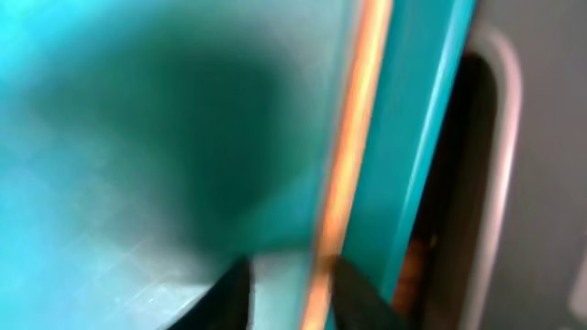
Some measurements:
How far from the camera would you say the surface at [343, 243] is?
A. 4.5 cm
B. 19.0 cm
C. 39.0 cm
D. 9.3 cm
D
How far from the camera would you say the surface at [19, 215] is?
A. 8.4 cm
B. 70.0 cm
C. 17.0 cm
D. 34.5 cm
A
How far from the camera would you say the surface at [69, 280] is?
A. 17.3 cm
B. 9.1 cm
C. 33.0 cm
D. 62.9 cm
B
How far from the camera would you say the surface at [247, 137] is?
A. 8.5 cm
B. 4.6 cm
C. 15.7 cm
A
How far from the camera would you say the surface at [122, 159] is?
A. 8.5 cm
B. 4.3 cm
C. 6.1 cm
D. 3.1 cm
A
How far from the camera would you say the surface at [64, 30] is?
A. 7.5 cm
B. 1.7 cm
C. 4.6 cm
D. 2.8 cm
A
